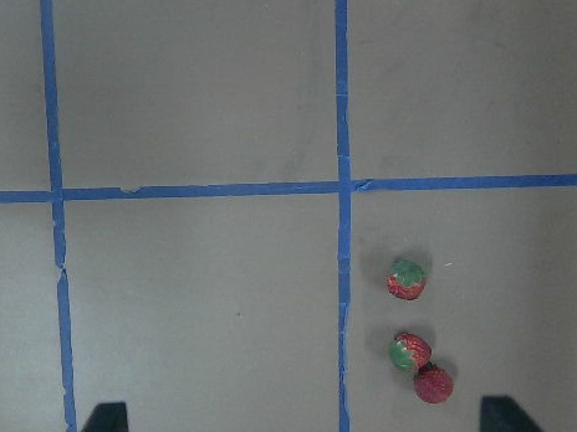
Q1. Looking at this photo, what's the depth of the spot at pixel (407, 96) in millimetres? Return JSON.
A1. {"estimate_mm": 482}

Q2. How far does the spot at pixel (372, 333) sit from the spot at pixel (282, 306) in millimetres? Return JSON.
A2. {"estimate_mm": 81}

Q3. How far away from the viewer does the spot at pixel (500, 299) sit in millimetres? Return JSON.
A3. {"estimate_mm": 509}

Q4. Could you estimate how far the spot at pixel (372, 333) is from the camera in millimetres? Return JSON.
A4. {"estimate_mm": 507}

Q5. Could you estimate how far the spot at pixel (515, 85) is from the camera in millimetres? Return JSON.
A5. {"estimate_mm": 486}

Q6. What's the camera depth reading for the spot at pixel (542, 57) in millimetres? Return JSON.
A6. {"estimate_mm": 484}

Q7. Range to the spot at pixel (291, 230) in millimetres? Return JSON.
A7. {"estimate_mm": 491}

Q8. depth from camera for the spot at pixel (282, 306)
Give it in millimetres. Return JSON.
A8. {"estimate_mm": 499}

